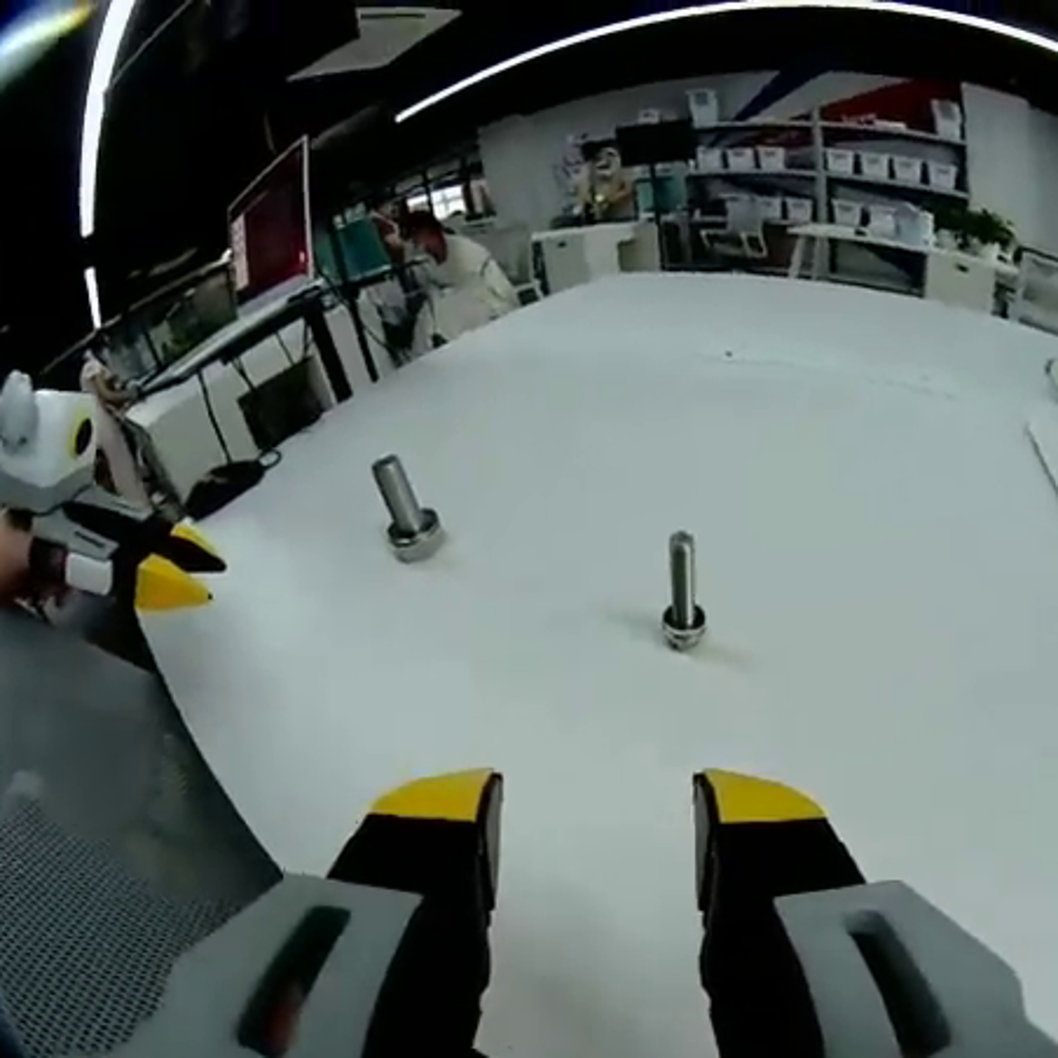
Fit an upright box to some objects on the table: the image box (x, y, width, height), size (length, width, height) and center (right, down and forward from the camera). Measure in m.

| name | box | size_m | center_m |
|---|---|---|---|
| metal bolt | [662, 531, 45, 120] | [0.019, 0.011, 0.059] | [0.066, 0.030, 0.201] |

